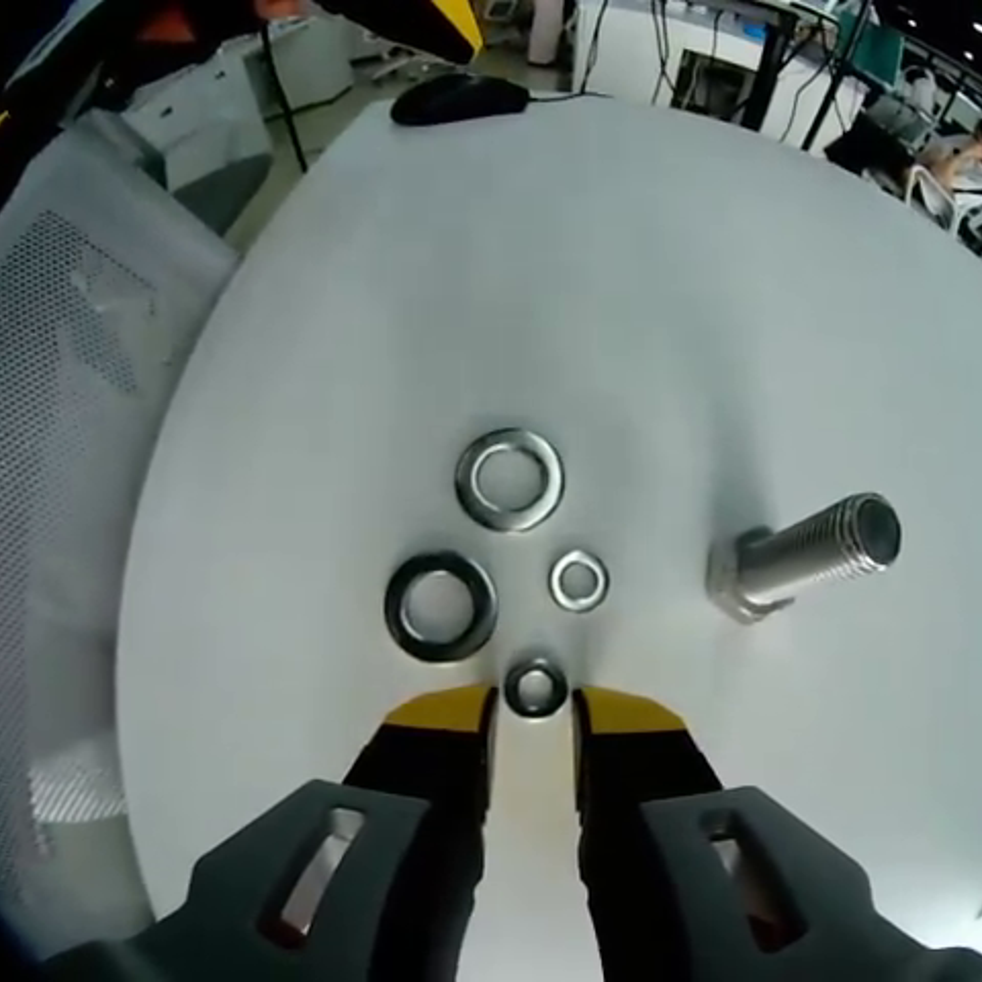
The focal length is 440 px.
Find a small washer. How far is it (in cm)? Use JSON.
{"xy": [573, 561], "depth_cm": 13.5}
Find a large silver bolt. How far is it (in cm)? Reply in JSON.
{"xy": [847, 541], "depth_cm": 7.3}
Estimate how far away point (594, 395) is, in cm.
15.5
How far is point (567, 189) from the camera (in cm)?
20.1
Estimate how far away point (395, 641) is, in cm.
12.7
